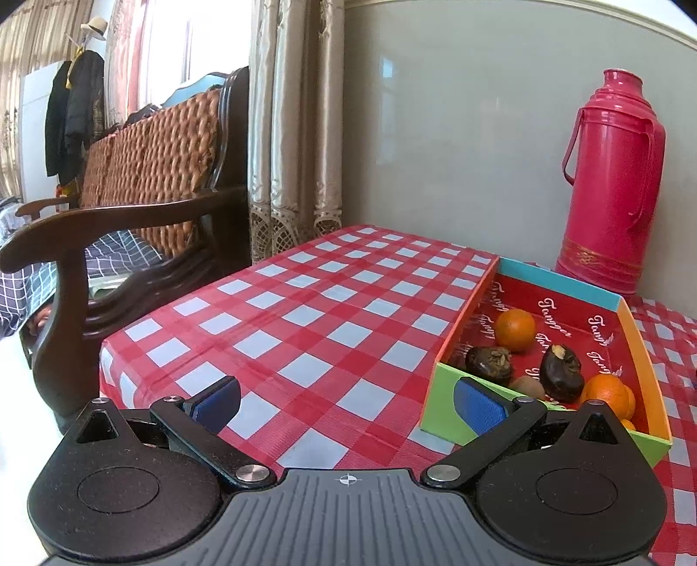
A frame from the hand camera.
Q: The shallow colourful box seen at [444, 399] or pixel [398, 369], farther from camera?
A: pixel [398, 369]
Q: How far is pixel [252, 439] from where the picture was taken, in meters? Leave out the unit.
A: 0.189
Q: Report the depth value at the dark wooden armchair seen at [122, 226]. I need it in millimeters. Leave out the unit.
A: 482
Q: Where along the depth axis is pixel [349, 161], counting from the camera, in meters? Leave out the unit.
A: 0.685
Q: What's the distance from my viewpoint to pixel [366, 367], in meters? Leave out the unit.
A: 0.260
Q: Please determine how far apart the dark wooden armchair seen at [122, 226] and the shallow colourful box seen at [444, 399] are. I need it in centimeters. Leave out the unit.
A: 59.3
